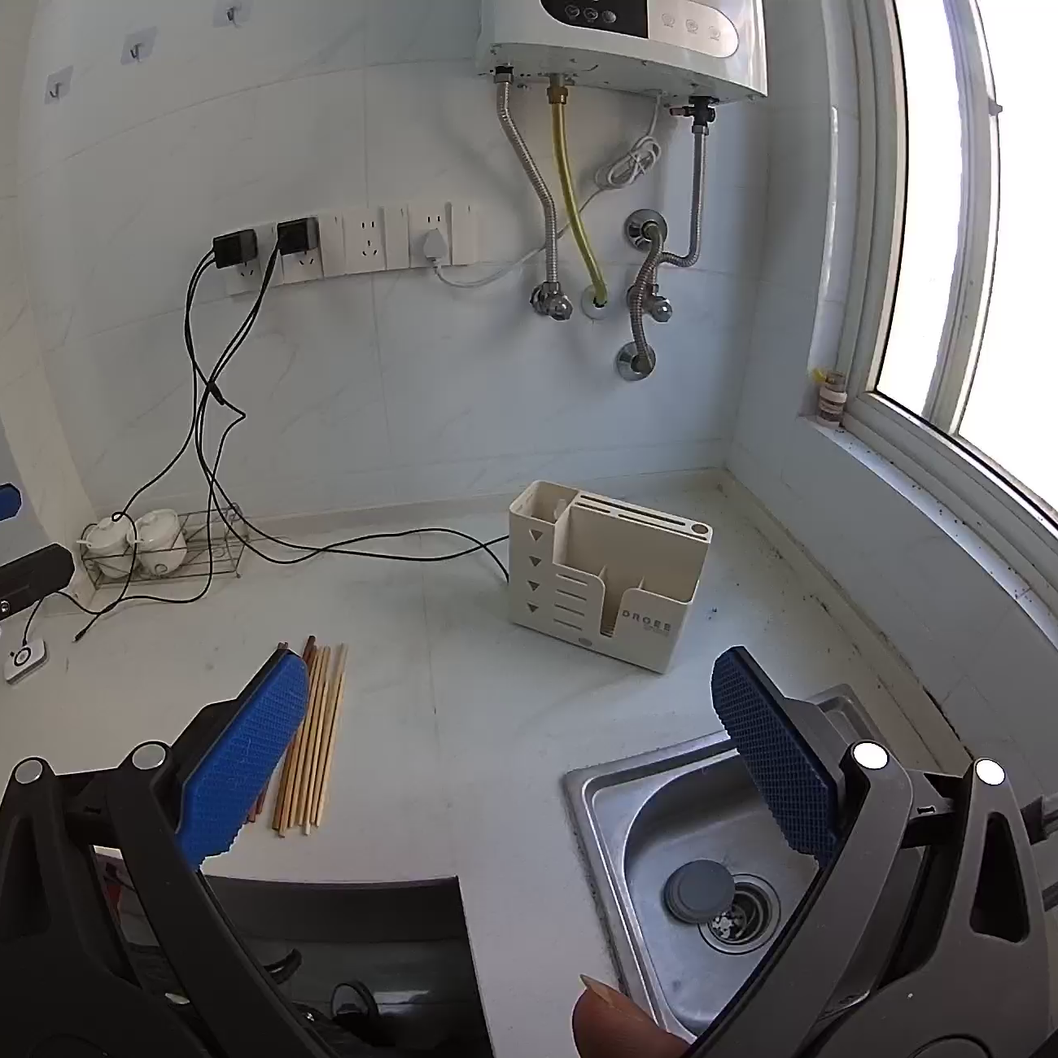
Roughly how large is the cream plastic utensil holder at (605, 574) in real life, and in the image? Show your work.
Physical size ≈ 21.3 cm
Edge pixels: (509, 547), (691, 601)
Size in pixels = sqrt((691 - 509)^2 + (601 - 547)^2) = 190 px
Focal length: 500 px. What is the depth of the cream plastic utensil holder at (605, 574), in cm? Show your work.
Depth = focal length * physical size / size in pixels = 500 * 21.3 / 190 = 56.1 cm
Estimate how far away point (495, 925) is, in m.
0.318
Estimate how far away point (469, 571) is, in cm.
71.2
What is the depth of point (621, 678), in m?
0.549
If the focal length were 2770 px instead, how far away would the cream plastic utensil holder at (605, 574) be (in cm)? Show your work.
Depth = focal length * physical size / size in pixels = 2770 * 21.3 / 190 = 310.5 cm
